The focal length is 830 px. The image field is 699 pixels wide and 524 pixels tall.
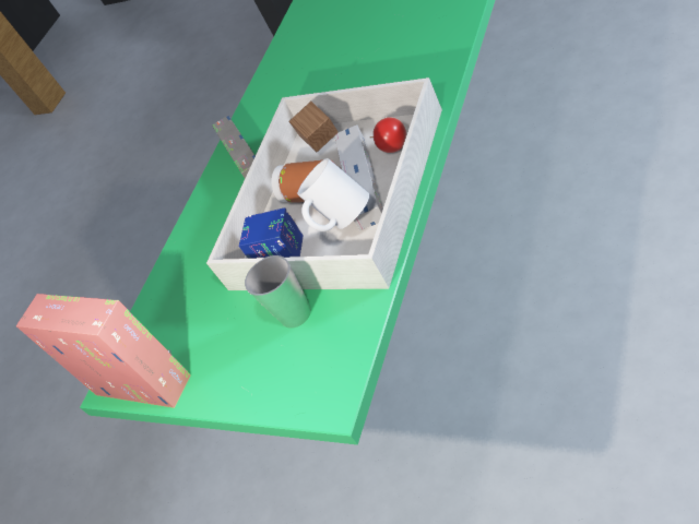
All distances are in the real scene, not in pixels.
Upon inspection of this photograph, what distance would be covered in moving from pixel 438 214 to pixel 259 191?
98.4 centimetres

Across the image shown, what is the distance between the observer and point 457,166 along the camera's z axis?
2483 mm

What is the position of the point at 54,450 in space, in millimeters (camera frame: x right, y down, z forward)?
(-846, 539, 2382)

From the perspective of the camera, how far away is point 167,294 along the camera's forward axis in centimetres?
147.0

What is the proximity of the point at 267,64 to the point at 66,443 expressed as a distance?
1268 millimetres

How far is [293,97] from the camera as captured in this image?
5.157 feet

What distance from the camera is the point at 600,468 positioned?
1737mm

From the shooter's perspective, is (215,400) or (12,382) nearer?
(215,400)

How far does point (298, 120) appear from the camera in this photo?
1481 millimetres

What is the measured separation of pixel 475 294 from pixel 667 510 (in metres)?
0.723

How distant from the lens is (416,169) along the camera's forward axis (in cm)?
138.8

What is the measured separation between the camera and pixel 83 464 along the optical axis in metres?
2.304

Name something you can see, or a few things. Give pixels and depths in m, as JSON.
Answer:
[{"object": "mug", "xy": [332, 197], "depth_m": 1.290}, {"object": "cup", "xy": [282, 298], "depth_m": 1.240}, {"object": "box", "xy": [271, 235], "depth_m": 1.342}]

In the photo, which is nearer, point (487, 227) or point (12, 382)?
point (487, 227)

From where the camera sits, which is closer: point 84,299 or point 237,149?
point 84,299

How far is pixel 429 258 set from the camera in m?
2.293

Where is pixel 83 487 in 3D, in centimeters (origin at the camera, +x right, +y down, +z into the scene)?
(-71.9, 61.0, 225.1)

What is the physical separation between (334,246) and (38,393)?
5.138 feet
